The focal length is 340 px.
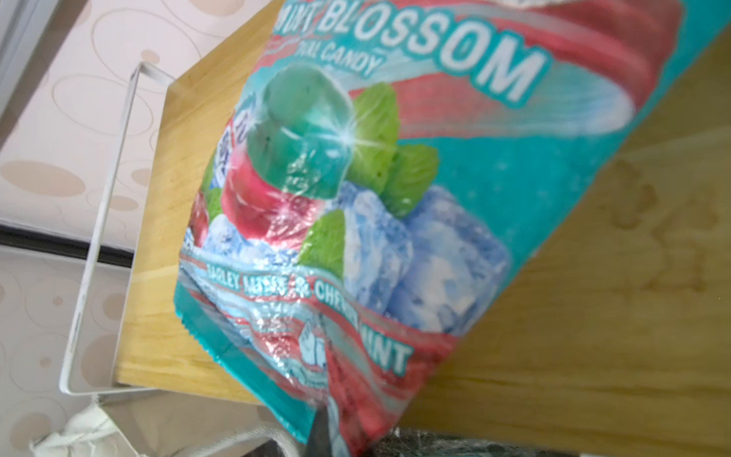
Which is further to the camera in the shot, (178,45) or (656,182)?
(178,45)

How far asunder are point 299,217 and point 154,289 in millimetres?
150

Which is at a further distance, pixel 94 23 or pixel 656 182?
pixel 94 23

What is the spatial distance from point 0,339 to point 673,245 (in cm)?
89.9

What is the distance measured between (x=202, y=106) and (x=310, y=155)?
0.162m

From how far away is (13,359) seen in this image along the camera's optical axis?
1.852ft

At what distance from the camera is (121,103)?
1.279 feet

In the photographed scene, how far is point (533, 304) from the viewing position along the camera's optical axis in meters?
0.084

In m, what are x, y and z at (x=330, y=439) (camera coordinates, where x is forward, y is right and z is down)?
(0.071, -0.008, 0.042)

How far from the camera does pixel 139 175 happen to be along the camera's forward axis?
0.523 metres

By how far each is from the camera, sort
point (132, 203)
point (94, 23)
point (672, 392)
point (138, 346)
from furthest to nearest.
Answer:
1. point (132, 203)
2. point (94, 23)
3. point (138, 346)
4. point (672, 392)

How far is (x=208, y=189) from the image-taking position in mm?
112

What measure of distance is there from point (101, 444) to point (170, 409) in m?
0.138

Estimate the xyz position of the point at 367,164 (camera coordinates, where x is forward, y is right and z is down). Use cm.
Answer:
(7.3, 0.0, -1.3)

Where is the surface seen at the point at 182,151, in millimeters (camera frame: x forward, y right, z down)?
(205, -118, -46)

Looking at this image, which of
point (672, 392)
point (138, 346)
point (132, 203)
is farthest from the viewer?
point (132, 203)

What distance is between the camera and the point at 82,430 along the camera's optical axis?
31.8 centimetres

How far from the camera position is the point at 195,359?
0.484 feet

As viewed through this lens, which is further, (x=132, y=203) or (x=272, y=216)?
(x=132, y=203)

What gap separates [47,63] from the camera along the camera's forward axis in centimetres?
32.7

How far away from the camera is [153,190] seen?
0.216 m

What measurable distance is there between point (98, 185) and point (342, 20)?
0.626 m

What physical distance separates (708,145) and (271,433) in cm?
35.1
